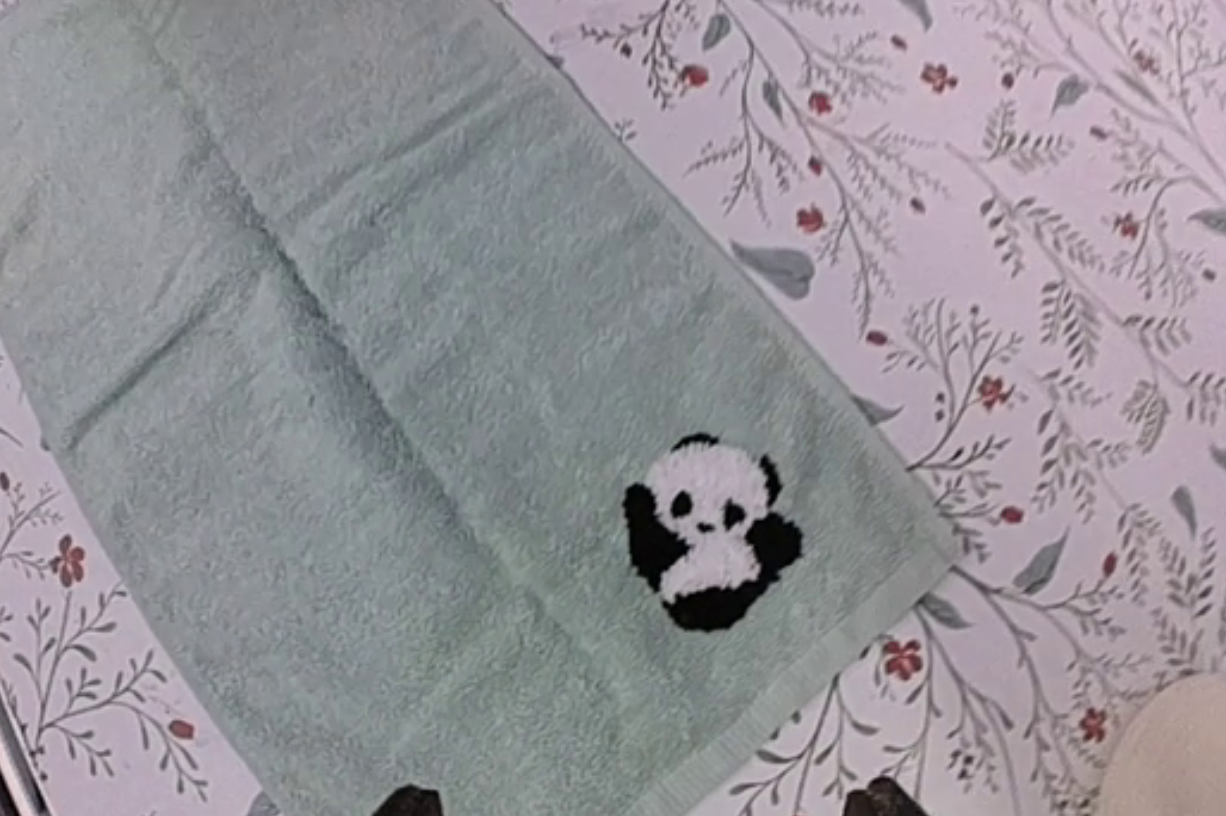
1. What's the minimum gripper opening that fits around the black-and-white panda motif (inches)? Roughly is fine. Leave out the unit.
2
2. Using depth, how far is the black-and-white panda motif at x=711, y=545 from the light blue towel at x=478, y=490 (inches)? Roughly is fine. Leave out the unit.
3
